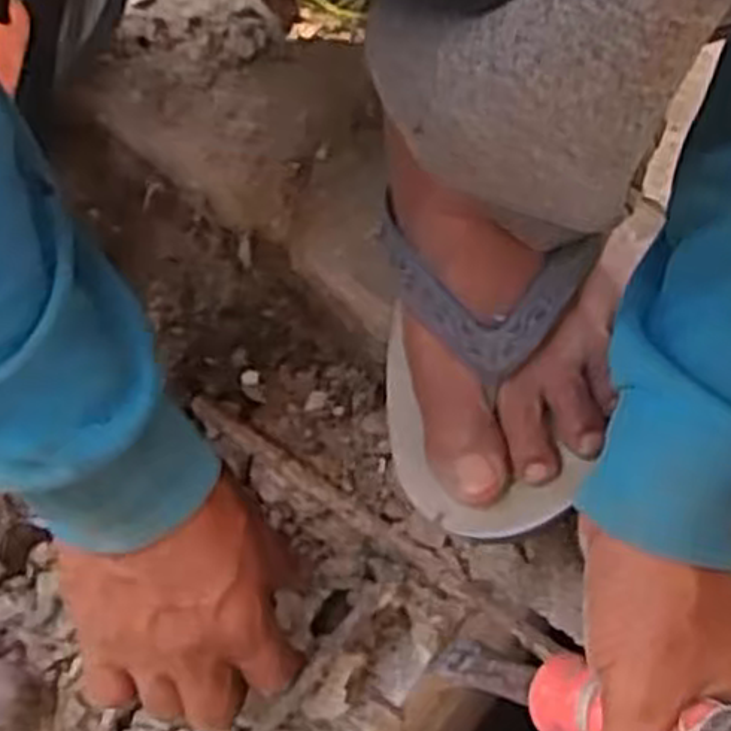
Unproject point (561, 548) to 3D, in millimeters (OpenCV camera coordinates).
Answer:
(87, 81, 464)

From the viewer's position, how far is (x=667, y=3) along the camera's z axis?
0.563ft

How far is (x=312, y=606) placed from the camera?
0.520 meters

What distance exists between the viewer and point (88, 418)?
1.263 ft

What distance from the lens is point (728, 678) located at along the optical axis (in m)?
0.337

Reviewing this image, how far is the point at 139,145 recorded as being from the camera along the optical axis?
548mm

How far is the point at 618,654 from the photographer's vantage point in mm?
334

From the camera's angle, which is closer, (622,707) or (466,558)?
(622,707)

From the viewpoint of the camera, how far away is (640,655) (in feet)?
1.087

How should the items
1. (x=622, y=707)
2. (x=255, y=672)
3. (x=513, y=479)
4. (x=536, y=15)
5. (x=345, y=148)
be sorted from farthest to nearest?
(x=345, y=148) > (x=255, y=672) > (x=513, y=479) > (x=622, y=707) > (x=536, y=15)

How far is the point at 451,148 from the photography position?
11.81 inches

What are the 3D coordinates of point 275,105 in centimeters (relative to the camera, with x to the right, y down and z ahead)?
(-4.2, -12.7, 54.0)

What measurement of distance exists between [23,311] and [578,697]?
23.3 cm

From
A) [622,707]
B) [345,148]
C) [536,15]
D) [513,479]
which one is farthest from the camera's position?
[345,148]

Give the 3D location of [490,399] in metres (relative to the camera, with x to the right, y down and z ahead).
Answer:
(0.048, 0.013, 0.406)

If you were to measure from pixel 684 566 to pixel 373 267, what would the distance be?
19.9cm

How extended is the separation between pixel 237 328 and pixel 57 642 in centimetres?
17.3

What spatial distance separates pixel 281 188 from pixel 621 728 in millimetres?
293

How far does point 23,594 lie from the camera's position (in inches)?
21.00

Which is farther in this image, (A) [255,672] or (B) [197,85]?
(B) [197,85]

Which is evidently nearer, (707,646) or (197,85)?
(707,646)

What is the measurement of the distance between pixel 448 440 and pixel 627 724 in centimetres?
12.4
